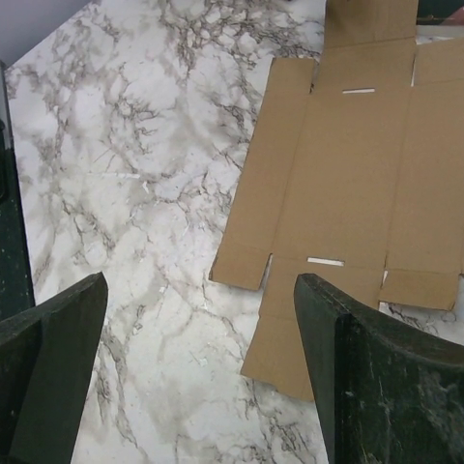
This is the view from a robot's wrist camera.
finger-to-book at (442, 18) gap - 0.36 m
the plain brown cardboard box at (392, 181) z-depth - 0.31 m
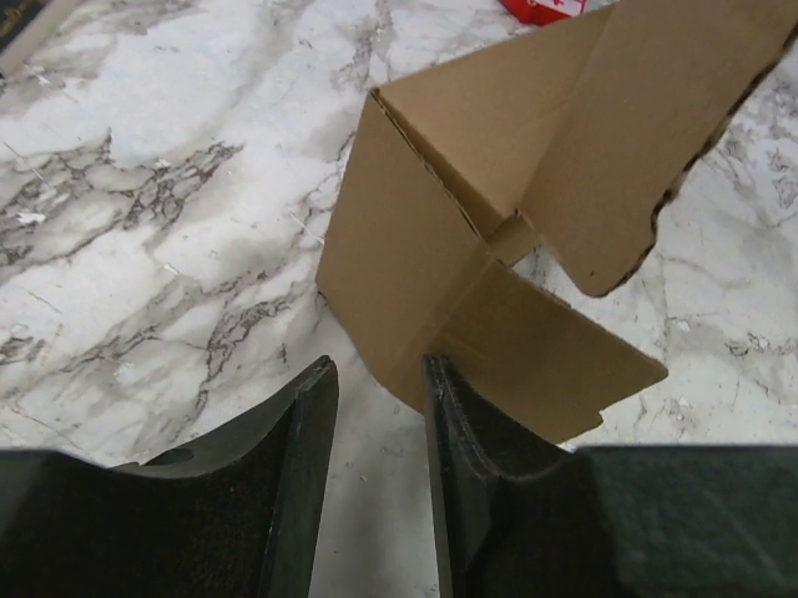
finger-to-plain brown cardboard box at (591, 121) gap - 0.09 m
